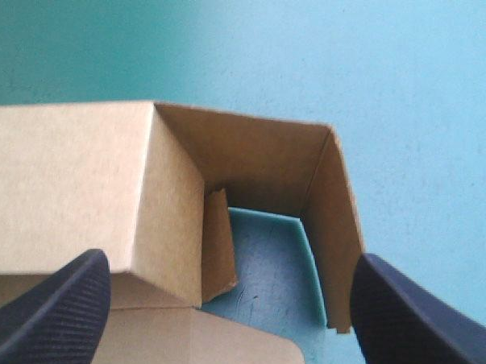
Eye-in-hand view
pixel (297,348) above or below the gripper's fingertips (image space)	below
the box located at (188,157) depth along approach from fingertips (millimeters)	181
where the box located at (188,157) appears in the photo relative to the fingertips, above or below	above
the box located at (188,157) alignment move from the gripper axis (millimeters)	31 to the left and 20 down
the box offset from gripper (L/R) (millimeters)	31 to the left
